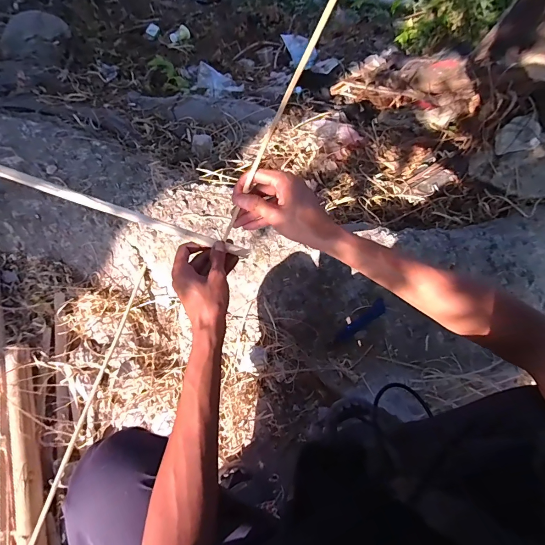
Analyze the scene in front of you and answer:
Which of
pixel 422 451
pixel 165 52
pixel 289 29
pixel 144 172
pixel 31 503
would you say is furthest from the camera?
pixel 289 29

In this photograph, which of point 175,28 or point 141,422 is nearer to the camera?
point 141,422

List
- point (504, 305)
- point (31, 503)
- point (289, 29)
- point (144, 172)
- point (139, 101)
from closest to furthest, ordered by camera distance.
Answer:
point (504, 305)
point (31, 503)
point (144, 172)
point (139, 101)
point (289, 29)

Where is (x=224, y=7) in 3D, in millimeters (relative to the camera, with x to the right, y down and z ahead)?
(-328, -1813, 2318)

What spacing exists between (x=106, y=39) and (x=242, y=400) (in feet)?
6.19

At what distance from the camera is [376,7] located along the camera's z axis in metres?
2.21

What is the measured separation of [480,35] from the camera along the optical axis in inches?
61.99

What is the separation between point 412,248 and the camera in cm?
84.0

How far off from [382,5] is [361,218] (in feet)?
6.49

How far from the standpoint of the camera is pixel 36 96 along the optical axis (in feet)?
4.24

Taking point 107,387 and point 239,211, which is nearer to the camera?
point 239,211

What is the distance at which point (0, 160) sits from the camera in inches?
35.34

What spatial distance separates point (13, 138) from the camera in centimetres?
94.7

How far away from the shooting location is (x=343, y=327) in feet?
2.67

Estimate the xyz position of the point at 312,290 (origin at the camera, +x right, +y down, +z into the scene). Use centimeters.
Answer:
(9.5, 4.2, 81.0)

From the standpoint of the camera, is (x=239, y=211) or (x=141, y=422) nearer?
(x=239, y=211)

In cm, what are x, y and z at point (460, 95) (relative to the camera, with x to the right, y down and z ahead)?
(57.6, -54.1, 103.5)

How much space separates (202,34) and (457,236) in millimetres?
1760

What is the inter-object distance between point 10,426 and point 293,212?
0.76 metres

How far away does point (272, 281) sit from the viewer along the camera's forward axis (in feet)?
2.70

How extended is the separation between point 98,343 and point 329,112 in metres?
1.11

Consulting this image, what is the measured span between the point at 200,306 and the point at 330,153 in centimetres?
92.4

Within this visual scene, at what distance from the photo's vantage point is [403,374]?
2.598 feet
